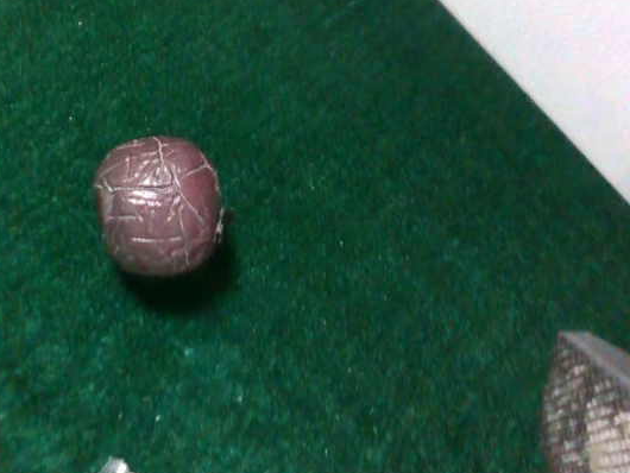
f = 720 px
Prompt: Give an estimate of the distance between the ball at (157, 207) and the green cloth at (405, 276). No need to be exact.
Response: 0.14 m

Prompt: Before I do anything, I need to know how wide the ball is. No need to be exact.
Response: 0.05 m

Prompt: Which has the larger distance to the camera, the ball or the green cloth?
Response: the green cloth

